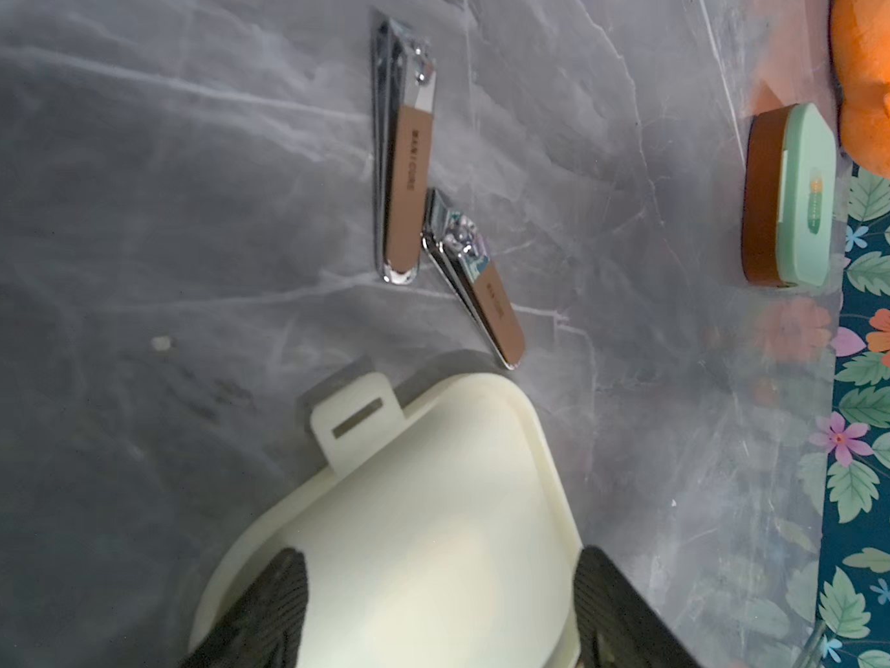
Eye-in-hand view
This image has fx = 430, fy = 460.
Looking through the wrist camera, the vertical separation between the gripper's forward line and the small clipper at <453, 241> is 5.3 cm up.
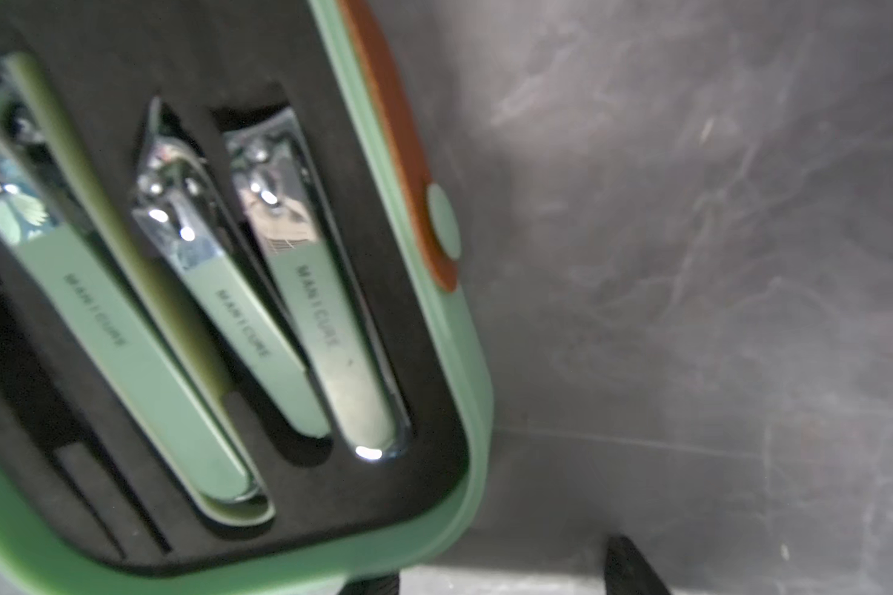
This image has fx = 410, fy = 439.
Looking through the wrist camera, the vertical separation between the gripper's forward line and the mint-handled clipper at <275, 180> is 7.9 cm up.
